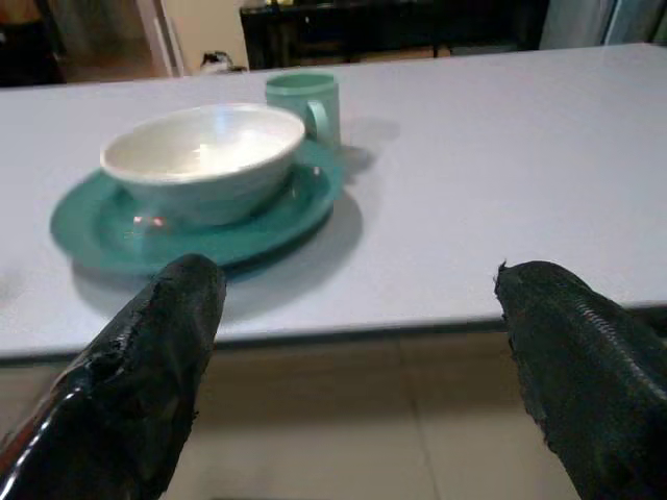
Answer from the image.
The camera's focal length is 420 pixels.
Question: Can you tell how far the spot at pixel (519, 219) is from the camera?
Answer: 12.4 in

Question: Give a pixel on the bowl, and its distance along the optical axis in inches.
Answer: (204, 157), 14.2 in

